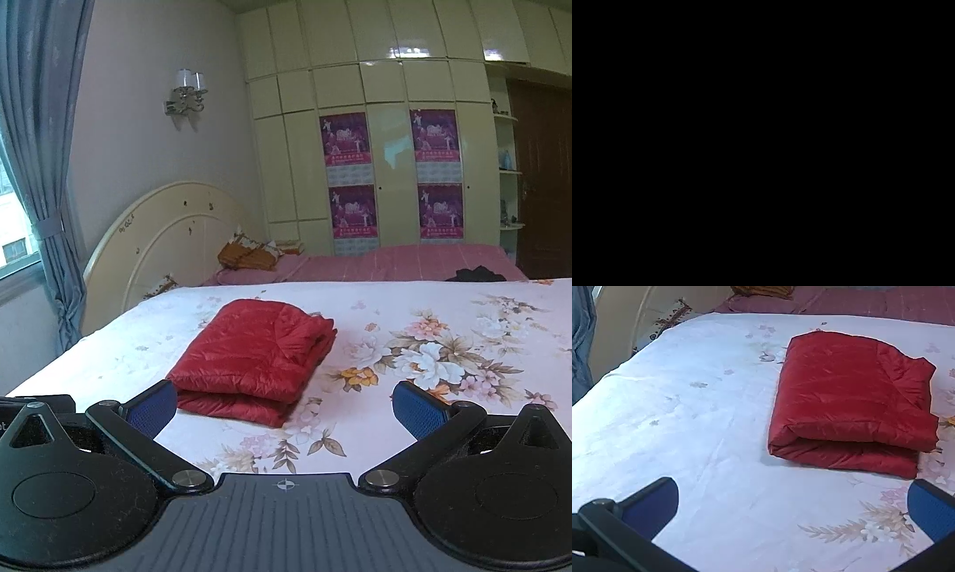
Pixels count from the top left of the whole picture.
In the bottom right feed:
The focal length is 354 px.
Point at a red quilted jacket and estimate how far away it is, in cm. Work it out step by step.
Pixel: (851, 399)
Opposite edges: (776, 391), (936, 417)
Apparent span = √((936 - 776)² + (417 - 391)²) = 162 px
Physical span ≈ 23.7 cm
Distance from the camera = focal length × physical span / apparent span = 354 × 23.7 / 162 = 51.8 cm
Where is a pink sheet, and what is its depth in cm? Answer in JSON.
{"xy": [921, 302], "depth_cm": 185.1}
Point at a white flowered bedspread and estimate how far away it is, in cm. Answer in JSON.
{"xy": [660, 418], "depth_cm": 56.3}
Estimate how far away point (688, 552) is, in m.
0.344
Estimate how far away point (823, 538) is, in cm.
36.3
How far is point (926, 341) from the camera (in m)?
0.804
